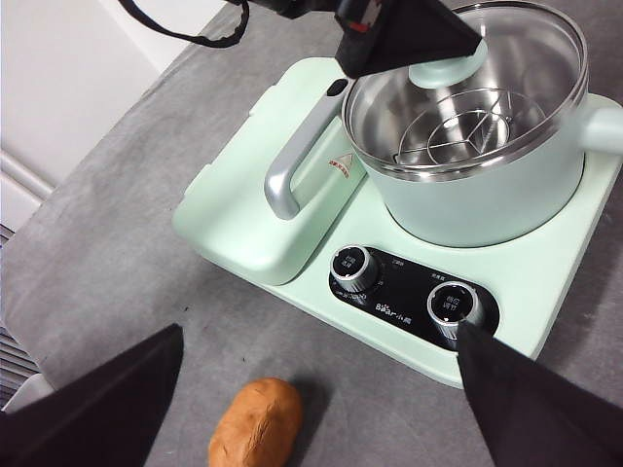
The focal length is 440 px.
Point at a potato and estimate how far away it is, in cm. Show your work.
Location: (255, 423)
Opposite edges: (218, 422), (301, 422)
Span in pixels = 301 − 218 = 83 px
Real span ≈ 6.4 cm
Depth = focal length × real span ÷ span in pixels = 440 × 6.4 ÷ 83 = 33.9 cm
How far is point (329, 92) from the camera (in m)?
0.382
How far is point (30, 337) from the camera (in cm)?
59.7
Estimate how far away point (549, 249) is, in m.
0.297
